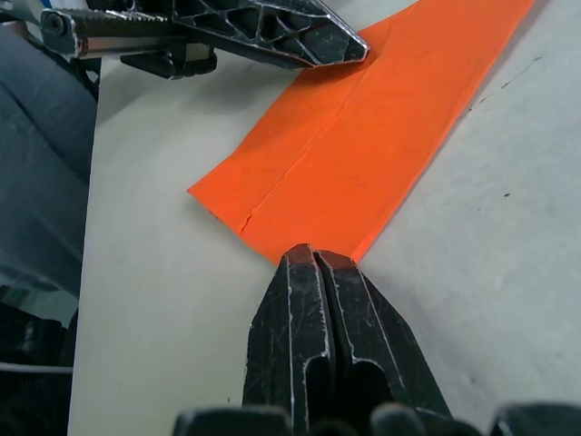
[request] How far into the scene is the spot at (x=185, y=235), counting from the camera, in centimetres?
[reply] 14 cm
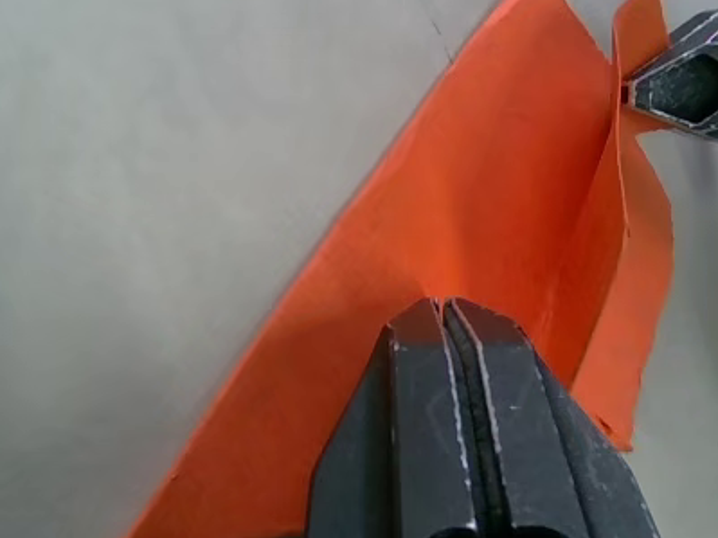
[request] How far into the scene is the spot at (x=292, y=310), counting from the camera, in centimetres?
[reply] 9 cm
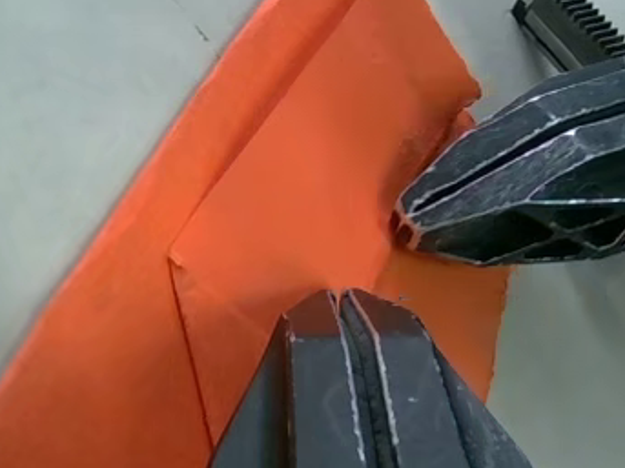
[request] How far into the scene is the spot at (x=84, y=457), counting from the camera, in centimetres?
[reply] 8 cm
